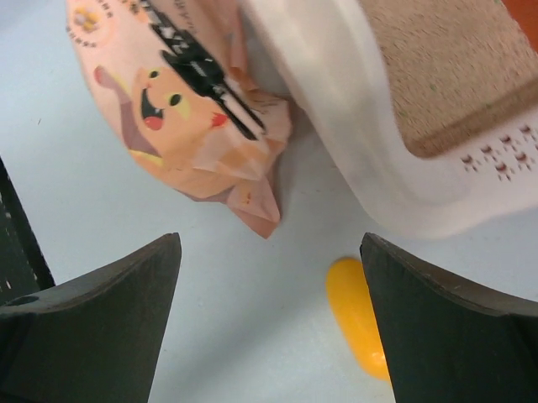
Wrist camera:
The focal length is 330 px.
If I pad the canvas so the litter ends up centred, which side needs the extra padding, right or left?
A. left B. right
B.

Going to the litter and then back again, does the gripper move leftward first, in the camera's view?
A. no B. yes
A.

